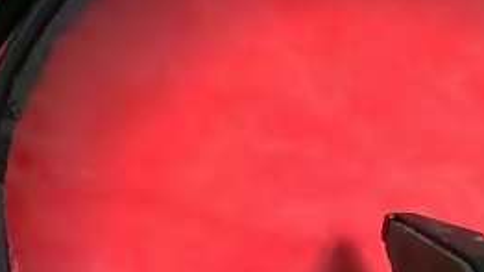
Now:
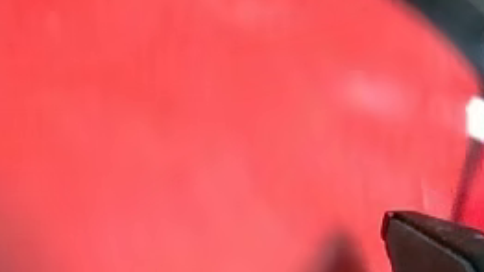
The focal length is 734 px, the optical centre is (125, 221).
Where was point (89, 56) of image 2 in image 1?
[400, 33]
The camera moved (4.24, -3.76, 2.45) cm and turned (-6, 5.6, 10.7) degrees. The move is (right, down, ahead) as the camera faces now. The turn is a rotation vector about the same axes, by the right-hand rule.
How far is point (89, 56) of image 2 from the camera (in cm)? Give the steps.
Match in image 1: (400, 33)
Lens distortion: small
Without the rotation = (400, 33) rotated by (6, -5.6, -10.7) degrees = (283, -86)
Shift in x = 283 − 89 = 194 px
Pixels from centre = 283 − 125 = 158 px
Depth = (focal length × move right − pixels from centre × move ahead) ÷ shift = (734 × 4.24 − 158 × 2.45) ÷ 194 = (3112.16 − 387.1) ÷ 194 = 2725.06 ÷ 194 = 14.0 cm
